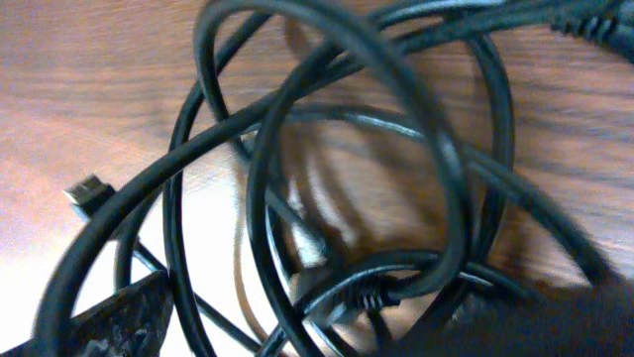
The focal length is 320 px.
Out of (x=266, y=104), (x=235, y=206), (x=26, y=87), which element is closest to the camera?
(x=266, y=104)

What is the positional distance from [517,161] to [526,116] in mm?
13

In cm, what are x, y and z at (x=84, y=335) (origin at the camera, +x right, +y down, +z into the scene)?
(-4.3, 3.0, 6.0)

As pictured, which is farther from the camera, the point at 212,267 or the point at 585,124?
the point at 212,267

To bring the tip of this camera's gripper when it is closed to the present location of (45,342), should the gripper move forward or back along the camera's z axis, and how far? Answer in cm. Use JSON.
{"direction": "back", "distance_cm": 3.6}

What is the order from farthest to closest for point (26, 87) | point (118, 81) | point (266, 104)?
point (26, 87) > point (118, 81) > point (266, 104)

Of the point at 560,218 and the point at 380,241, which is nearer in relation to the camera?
the point at 560,218

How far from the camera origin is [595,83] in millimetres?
85

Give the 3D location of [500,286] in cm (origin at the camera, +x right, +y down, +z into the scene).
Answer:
(5.3, 3.1, 9.1)

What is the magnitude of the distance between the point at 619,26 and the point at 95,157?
0.864 feet

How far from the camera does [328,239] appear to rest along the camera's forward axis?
0.433 ft

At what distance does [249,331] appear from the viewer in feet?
0.53

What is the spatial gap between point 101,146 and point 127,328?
0.18m

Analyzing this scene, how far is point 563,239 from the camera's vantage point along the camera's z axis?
86 mm

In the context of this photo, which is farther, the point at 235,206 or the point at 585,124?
the point at 235,206

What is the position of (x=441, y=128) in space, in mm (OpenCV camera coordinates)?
(29, -11, 73)

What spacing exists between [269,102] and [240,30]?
0.05 m

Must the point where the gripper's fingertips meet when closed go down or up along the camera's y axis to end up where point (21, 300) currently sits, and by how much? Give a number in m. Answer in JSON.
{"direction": "down", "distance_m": 0.087}

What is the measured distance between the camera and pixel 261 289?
154mm

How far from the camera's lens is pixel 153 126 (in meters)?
0.18

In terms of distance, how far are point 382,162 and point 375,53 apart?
0.05 meters

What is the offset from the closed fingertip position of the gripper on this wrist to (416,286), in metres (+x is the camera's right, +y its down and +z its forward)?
(0.032, -0.001, 0.005)

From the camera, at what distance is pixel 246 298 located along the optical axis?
159 millimetres

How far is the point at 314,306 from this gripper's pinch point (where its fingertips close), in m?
0.03

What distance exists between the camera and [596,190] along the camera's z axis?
0.287ft

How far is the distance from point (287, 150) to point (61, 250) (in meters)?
0.24

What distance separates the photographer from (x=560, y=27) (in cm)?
8.6
